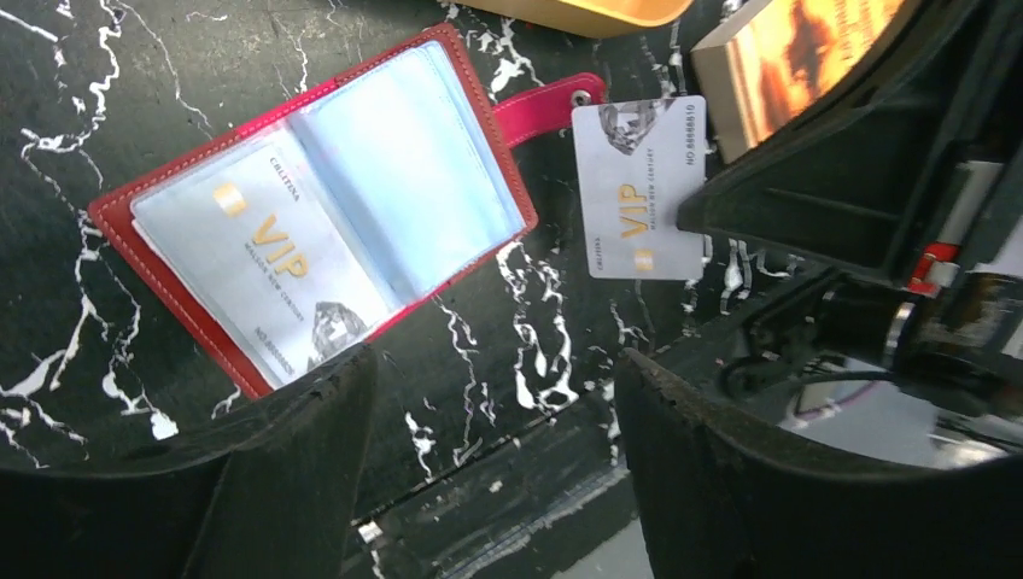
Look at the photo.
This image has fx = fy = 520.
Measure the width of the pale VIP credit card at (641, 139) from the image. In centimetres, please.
5.0cm

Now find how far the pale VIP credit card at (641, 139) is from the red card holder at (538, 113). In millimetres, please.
57mm

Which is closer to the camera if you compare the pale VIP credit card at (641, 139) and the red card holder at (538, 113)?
the pale VIP credit card

